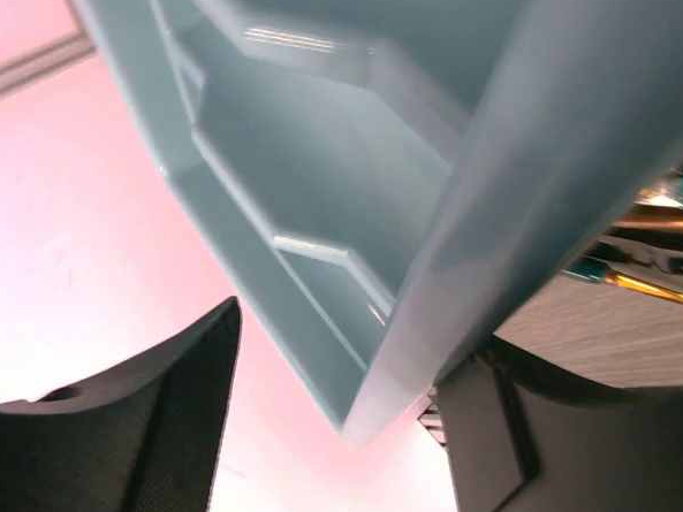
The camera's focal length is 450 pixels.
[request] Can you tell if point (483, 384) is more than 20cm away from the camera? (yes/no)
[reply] No
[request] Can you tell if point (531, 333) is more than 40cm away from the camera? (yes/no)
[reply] No
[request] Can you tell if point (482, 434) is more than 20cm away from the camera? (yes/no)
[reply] No
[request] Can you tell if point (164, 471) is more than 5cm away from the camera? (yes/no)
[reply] Yes
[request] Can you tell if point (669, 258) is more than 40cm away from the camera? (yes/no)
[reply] No
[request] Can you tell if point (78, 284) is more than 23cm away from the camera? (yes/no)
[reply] Yes
